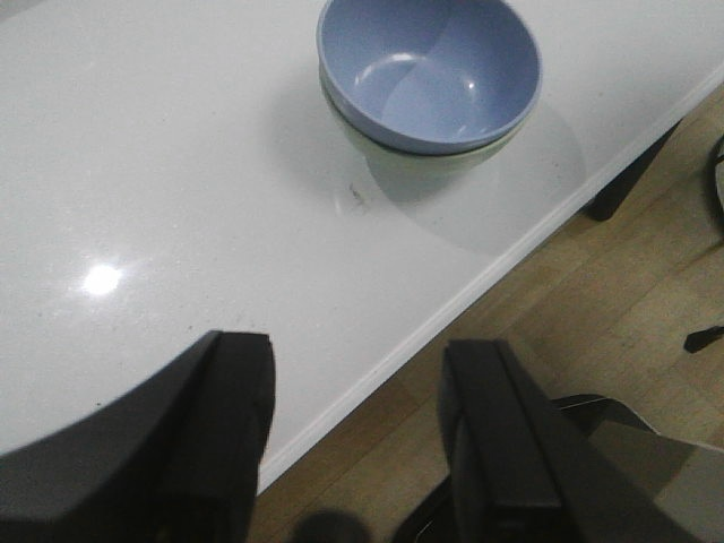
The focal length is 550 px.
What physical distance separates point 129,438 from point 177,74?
1.232ft

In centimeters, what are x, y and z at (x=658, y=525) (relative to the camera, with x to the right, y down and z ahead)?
(3.6, 3.4, 6.8)

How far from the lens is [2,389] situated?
0.312 m

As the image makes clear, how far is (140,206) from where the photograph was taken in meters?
0.359

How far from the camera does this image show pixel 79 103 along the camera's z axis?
1.287 feet

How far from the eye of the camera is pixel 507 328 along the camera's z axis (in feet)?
3.724

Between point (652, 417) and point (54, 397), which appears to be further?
point (652, 417)

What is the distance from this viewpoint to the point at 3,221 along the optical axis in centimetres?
35.4

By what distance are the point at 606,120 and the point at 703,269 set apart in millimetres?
981

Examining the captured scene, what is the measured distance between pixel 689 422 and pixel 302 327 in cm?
102.1

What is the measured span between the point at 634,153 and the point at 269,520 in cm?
89.9

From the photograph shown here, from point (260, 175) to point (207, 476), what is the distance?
11.96 inches

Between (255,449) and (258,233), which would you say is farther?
(258,233)

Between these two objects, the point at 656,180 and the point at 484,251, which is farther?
the point at 656,180

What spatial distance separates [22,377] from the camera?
315mm

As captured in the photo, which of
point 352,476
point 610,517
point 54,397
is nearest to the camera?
point 610,517

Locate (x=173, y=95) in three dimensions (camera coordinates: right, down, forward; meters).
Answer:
(-0.134, -0.107, 0.396)

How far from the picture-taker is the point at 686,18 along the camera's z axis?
42.7 cm

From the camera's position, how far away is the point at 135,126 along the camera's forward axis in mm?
385

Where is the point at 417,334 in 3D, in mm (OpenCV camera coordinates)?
(32, 52, 327)

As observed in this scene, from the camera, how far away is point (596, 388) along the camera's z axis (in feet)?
3.559

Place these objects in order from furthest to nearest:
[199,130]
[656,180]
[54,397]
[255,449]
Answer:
[656,180]
[199,130]
[54,397]
[255,449]

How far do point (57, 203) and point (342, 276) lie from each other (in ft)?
0.625
